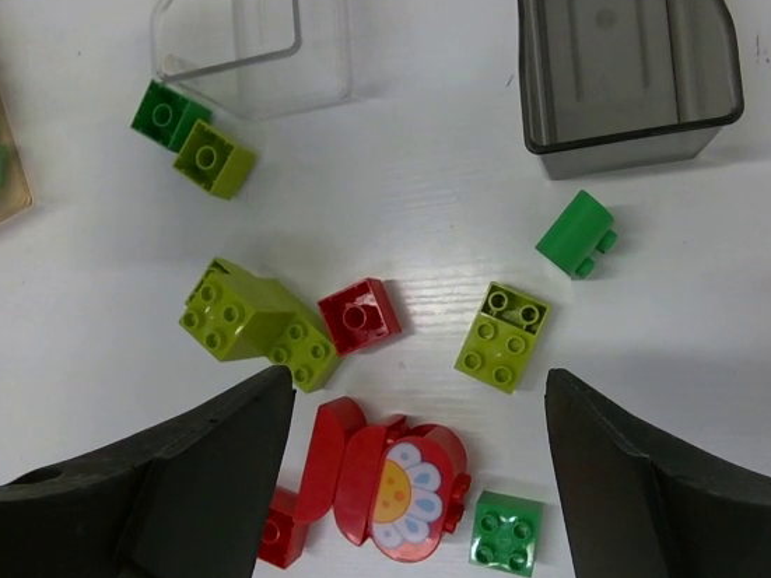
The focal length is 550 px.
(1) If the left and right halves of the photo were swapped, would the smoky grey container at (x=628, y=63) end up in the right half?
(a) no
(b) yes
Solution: a
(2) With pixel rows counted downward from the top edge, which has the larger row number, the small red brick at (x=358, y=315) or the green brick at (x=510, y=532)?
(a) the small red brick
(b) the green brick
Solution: b
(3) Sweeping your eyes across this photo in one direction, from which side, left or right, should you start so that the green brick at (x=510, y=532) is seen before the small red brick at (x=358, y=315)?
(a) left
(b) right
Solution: b
